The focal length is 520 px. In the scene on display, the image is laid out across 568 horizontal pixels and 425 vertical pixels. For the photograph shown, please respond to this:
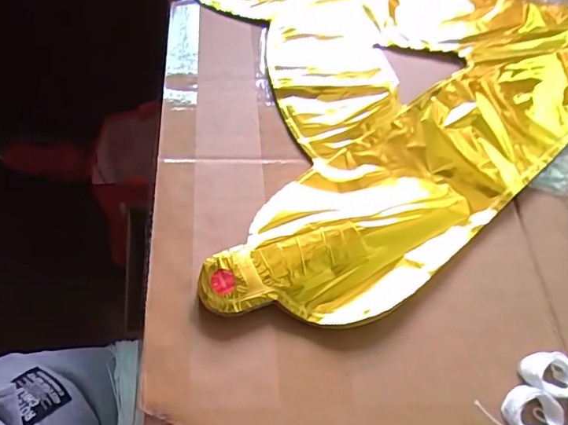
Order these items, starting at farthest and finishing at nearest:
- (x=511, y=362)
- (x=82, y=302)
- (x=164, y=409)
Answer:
1. (x=82, y=302)
2. (x=511, y=362)
3. (x=164, y=409)

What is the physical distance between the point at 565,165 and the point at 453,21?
210mm

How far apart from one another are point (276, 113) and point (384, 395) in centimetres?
22.3

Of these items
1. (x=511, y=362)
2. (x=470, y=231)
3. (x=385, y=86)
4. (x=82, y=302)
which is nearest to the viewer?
(x=511, y=362)

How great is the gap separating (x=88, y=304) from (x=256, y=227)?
3.627 feet

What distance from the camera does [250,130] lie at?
0.404 metres

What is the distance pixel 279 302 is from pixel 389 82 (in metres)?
0.230

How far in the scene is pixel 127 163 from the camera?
1.075 meters

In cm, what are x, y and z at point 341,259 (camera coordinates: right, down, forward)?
(3.5, 3.1, 34.3)

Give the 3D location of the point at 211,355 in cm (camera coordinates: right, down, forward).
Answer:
(-4.4, 8.5, 30.2)

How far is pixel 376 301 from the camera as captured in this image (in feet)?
1.049

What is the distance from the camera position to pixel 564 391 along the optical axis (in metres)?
0.314

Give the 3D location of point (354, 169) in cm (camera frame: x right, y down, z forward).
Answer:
(4.9, -3.1, 39.0)

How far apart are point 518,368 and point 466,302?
0.150 feet

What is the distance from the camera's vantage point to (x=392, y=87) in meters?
0.453

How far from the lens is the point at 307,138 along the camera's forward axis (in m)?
0.411

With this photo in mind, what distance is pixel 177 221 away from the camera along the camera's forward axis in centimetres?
35.4

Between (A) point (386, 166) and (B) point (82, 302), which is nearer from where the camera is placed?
(A) point (386, 166)

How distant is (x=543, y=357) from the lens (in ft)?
1.054

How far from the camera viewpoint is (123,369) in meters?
0.492

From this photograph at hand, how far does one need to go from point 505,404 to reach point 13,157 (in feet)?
4.317

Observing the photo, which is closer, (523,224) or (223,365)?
(223,365)

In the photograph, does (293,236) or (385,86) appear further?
(385,86)
